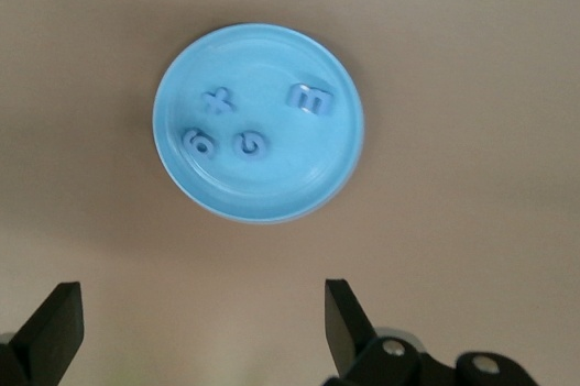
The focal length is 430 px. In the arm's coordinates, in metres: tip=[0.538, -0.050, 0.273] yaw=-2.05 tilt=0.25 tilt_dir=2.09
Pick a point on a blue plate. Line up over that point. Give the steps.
Blue plate: pixel (259, 114)
Spot straight below the gripper: (254, 107)
Offset right in the picture ≈ 0.005 m
Offset up in the picture ≈ -0.008 m
Picture right, in the arm's axes = (cos(yaw), sin(yaw)) = (cos(-2.05), sin(-2.05)) = (-0.461, -0.887)
Picture up, in the arm's axes = (-sin(yaw), cos(yaw)) = (0.887, -0.461)
Move = offset right × picture right + offset up × picture up = 0.005 × (-0.461, -0.887) + (-0.008) × (0.887, -0.461) = (-0.009, -0.001) m
New position = tip + move = (0.538, -0.050) + (-0.009, -0.001) = (0.529, -0.051) m
Distance to move = √((-0.009)² + (-0.001)²) = 0.009 m
Already lined up (within 0.02 m)? 0.009 < 0.02, so yes
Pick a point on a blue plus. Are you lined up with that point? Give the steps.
Blue plus: pixel (218, 101)
Spot straight below the gripper: (254, 107)
Offset right in the picture ≈ -0.035 m
Offset up in the picture ≈ 0.007 m
Picture right, in the arm's axes = (cos(yaw), sin(yaw)) = (cos(-2.05), sin(-2.05)) = (-0.461, -0.887)
Picture up, in the arm's axes = (-sin(yaw), cos(yaw)) = (0.887, -0.461)
Move = offset right × picture right + offset up × picture up = -0.035 × (-0.461, -0.887) + 0.007 × (0.887, -0.461) = (0.022, 0.028) m
New position = tip + move = (0.538, -0.050) + (0.022, 0.028) = (0.560, -0.022) m
Distance to move = √(0.022² + 0.028²) = 0.036 m
Lined up (within 0.02 m)? 0.036 ≥ 0.02, so no
